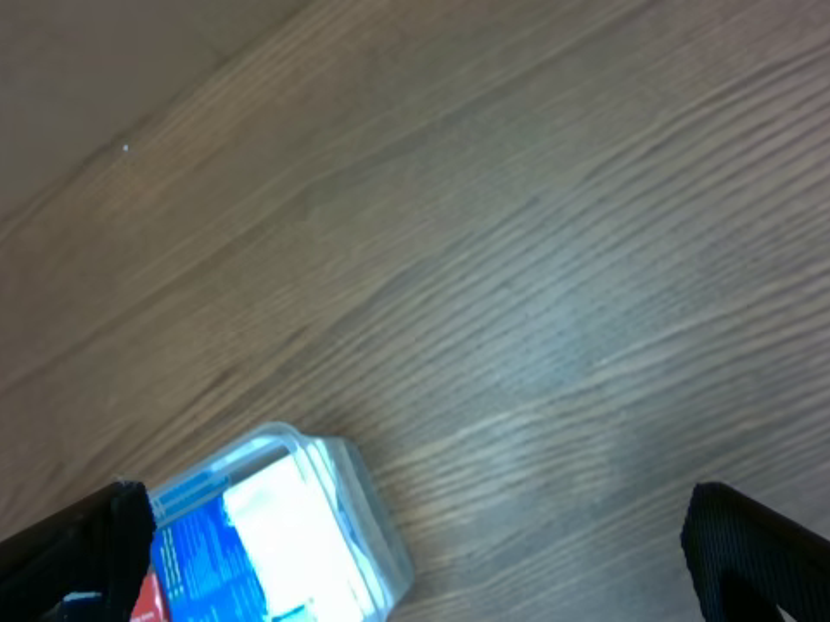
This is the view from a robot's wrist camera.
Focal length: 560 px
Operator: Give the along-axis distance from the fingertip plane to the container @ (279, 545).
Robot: ~18.9 cm.
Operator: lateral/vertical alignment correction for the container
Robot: Left 8.4 cm and down 21.3 cm.
